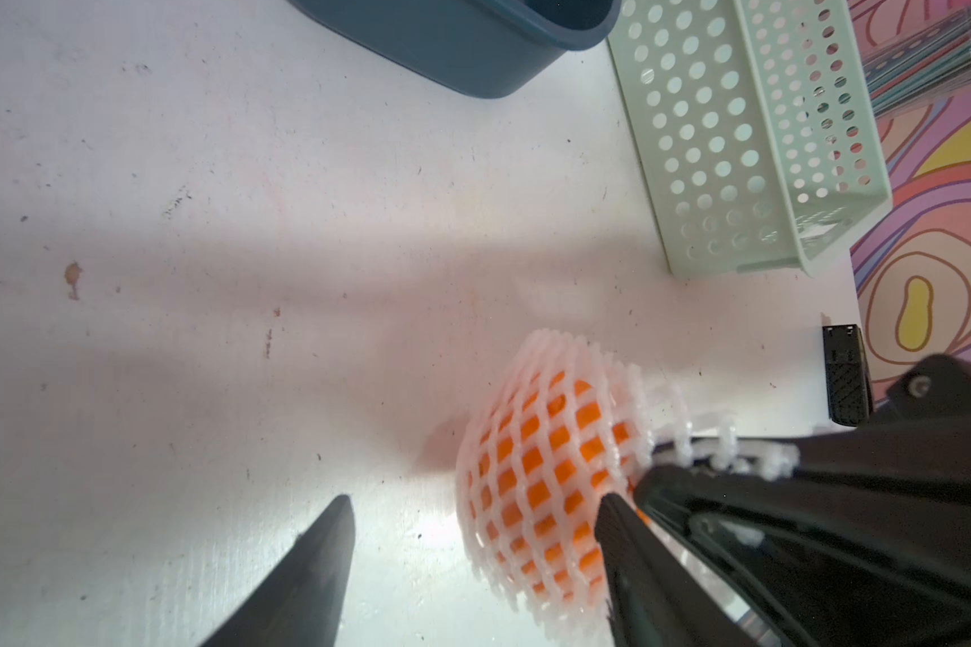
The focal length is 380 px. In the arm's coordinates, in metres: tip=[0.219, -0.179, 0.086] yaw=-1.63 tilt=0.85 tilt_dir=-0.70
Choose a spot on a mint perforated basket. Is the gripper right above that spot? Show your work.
Mint perforated basket: at (731, 46)
Where the gripper would land: (375, 461)
Gap right in the image ≈ 0.164 m
Gap up in the image ≈ 0.201 m
Image right, in the arm's axes = (cos(yaw), sin(yaw)) = (cos(-1.63), sin(-1.63)) = (-0.059, -0.998)
Image up, in the arm's axes = (-sin(yaw), cos(yaw)) = (0.998, -0.059)
Move = gap right * image right + gap up * image up = 0.164 * (-0.059, -0.998) + 0.201 * (0.998, -0.059) = (0.191, -0.176) m
Target = tip + move = (0.219, -0.179) + (0.191, -0.176) = (0.410, -0.355) m
Length of the move = sqrt(0.191^2 + (-0.176)^2) = 0.260 m
Lined up (within 0.02 m)? 0.260 >= 0.02, so no
